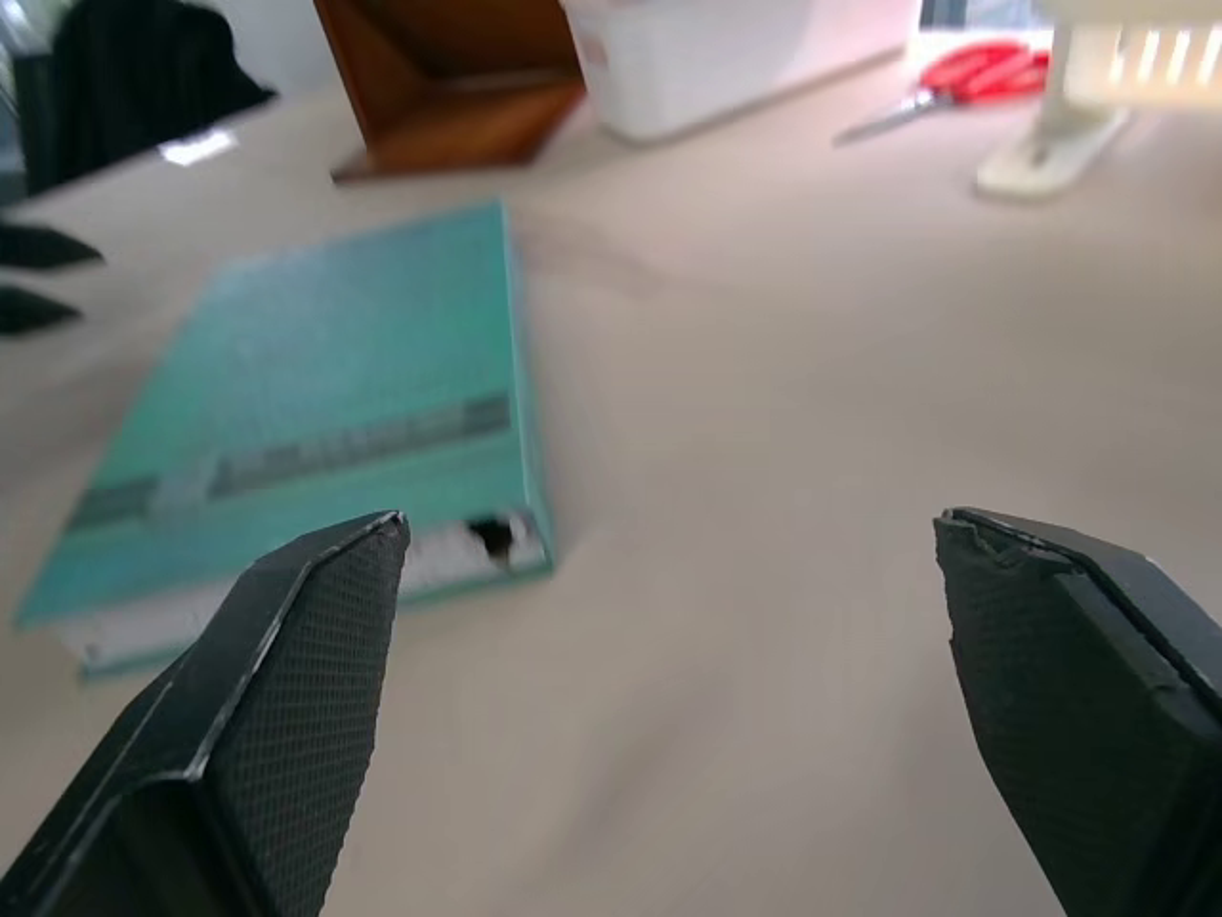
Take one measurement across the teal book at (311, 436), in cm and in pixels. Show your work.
True span ≈ 15.3 cm
Endpoints: (84, 491), (528, 385)
Span in pixels = √((528 - 84)² + (491 - 385)²) = 456 px
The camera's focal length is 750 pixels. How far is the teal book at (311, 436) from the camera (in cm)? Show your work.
Depth = focal length × true span / span in pixels = 750 × 15.3 / 456 = 25.2 cm
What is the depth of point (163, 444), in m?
0.26
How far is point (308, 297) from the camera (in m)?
0.33
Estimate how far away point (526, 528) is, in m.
0.21
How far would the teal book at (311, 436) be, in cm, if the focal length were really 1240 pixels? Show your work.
Depth = focal length × true span / span in pixels = 1240 × 15.3 / 456 = 41.6 cm
